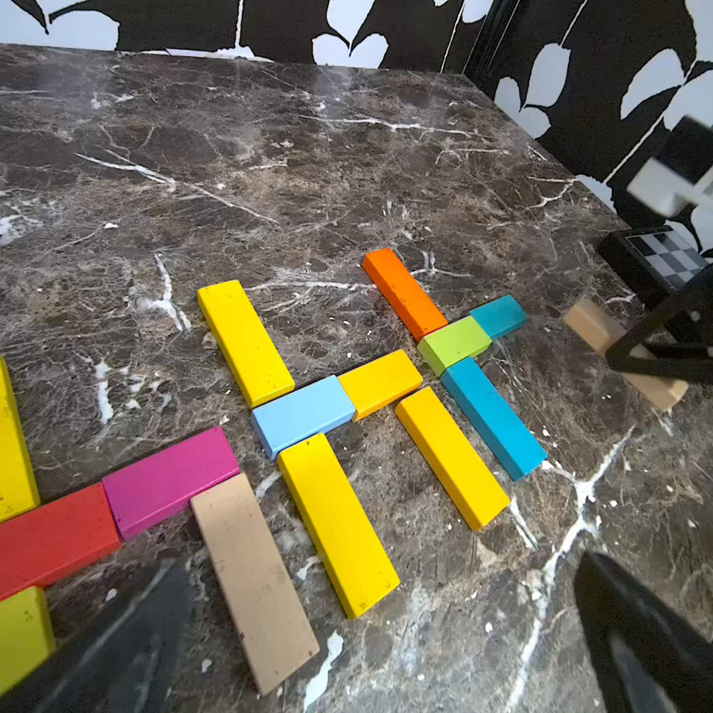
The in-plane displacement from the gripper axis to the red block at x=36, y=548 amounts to 15.0 centimeters to the left and 6.6 centimeters down.
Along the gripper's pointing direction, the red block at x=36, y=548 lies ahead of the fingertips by 5.7 centimeters.
